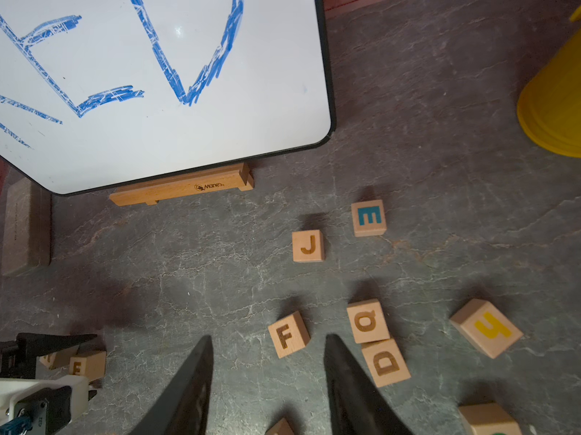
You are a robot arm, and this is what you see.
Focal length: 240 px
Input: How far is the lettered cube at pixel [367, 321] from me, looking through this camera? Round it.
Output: 0.23 m from the camera.
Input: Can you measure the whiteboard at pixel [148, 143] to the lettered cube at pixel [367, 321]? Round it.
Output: Straight line: 0.28 m.
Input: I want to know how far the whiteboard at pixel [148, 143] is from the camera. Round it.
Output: Estimated at 0.25 m.
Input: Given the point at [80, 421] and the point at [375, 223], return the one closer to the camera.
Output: Looks like the point at [375, 223].
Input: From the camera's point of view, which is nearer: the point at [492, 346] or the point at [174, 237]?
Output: It's the point at [492, 346].
